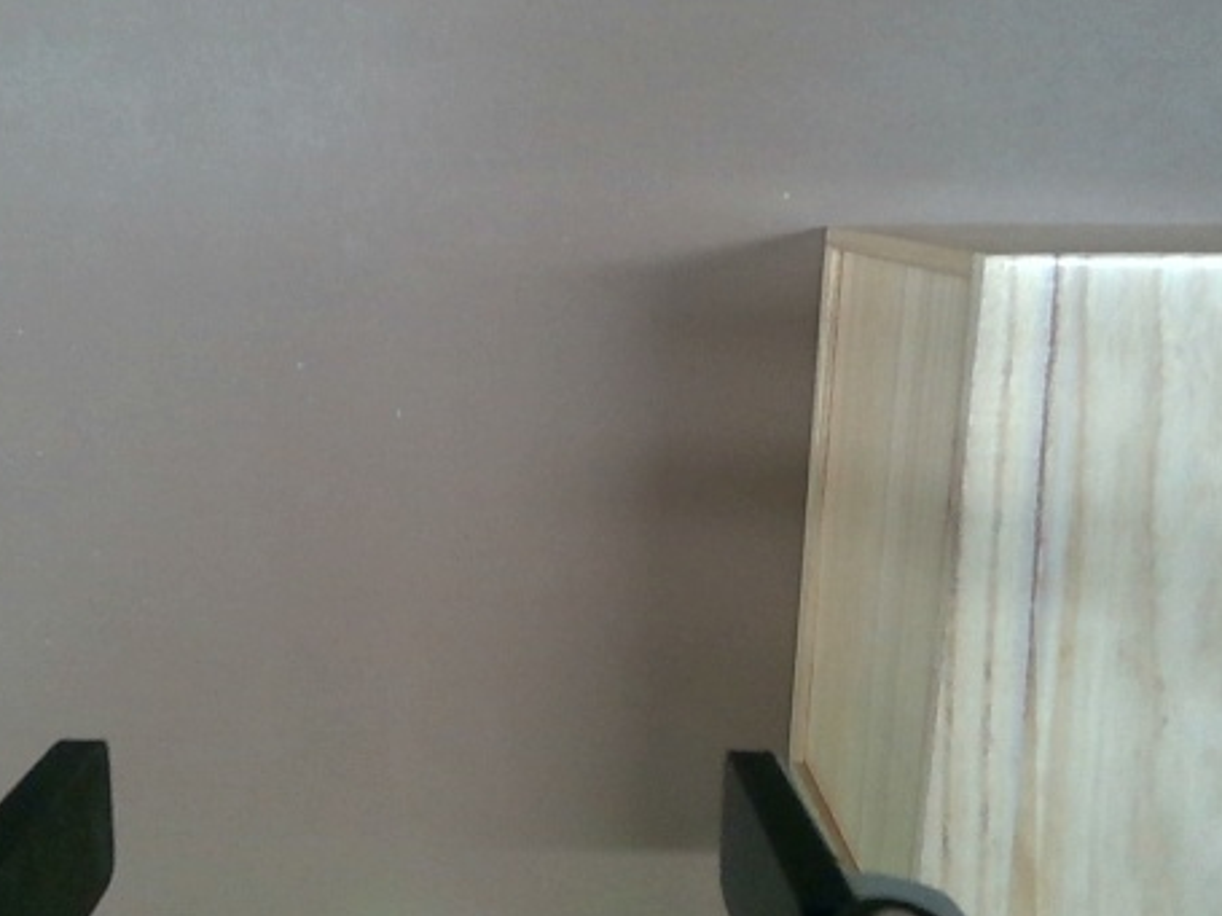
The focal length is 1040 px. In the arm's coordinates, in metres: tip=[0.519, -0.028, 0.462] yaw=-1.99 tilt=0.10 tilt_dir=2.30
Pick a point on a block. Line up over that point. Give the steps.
Block: at (1062, 702)
Spot straight below the gripper: (499, 378)
Offset right in the image ~ 0.240 m
Offset up in the image ~ -0.110 m
Image right, in the arm's axes = (cos(yaw), sin(yaw)) = (cos(-1.99), sin(-1.99)) = (-0.407, -0.913)
Image up, in the arm's axes = (-sin(yaw), cos(yaw)) = (0.913, -0.407)
Move = offset right * image right + offset up * image up = 0.240 * (-0.407, -0.913) + (-0.110) * (0.913, -0.407) = (-0.198, -0.174) m
Target = tip + move = (0.519, -0.028) + (-0.198, -0.174) = (0.321, -0.202) m
Length of the move = sqrt((-0.198)**2 + (-0.174)**2) = 0.264 m
Lined up already (within 0.02 m)? 0.264 >= 0.02, so no
